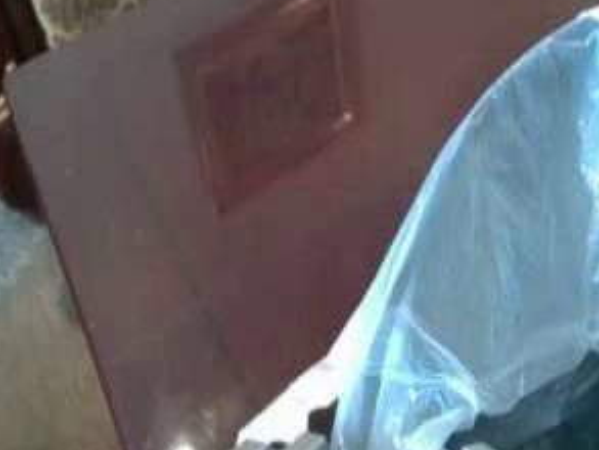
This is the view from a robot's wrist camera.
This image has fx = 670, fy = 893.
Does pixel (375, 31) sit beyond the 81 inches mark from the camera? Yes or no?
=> no
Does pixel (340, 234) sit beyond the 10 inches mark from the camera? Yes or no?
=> yes
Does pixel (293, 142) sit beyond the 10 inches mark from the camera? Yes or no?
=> yes
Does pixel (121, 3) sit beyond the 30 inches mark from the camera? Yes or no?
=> yes
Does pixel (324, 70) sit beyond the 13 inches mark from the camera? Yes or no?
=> yes
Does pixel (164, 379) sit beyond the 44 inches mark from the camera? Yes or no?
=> no
